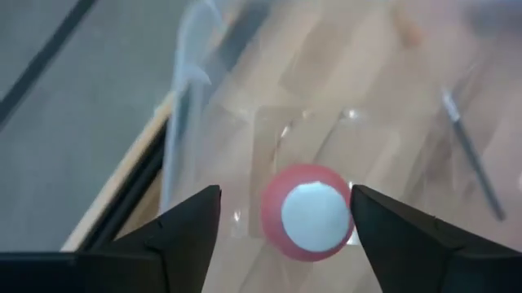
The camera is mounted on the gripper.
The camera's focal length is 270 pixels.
<question>What is the distance that the fingertips are from the white cap located at [314, 208]? Answer in a sentence.</question>
<answer>Right now, the white cap located at [314, 208] is 12 mm from the gripper tips.</answer>
